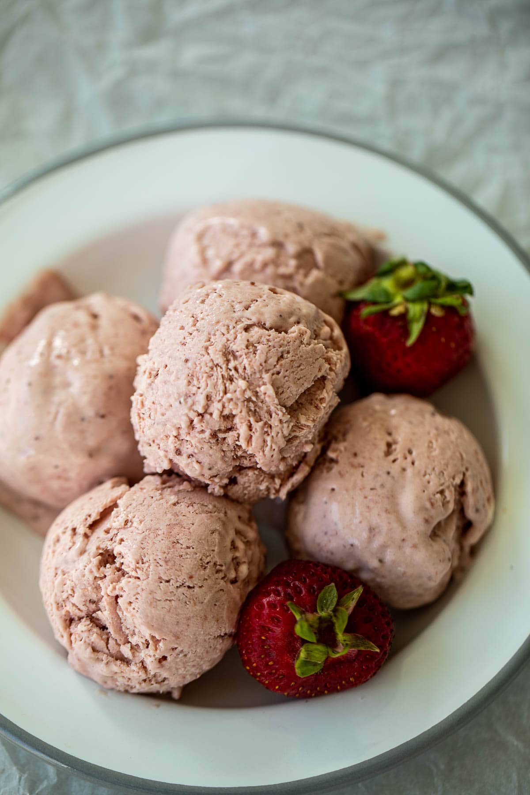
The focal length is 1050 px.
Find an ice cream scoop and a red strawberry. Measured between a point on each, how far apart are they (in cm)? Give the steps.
Ice cream scoop: pixel (148, 582), depth: about 23.2 cm
Red strawberry: pixel (313, 630), depth: about 22.6 cm
Difference across the image: about 3.8 cm
Depth difference = 23.2 - 22.6 = 0.6 cm
Distance = sqrt(difference across the image^2 + depth difference^2) = sqrt(3.8^2 + 0.6^2) = 3.8 cm
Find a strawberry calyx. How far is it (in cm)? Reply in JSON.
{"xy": [411, 293], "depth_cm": 26.3}
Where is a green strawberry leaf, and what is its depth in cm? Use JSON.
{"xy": [369, 293], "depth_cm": 26.7}
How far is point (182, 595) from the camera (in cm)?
23.3
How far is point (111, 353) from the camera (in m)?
0.26
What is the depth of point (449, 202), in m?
0.29
